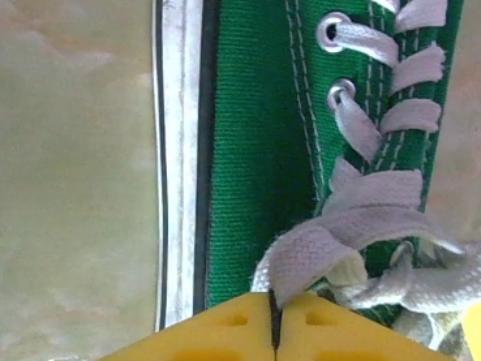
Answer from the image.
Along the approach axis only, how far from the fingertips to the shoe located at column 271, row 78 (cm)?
~5 cm
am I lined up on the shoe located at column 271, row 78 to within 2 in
yes
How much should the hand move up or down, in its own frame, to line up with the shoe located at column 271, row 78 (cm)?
up: 2 cm
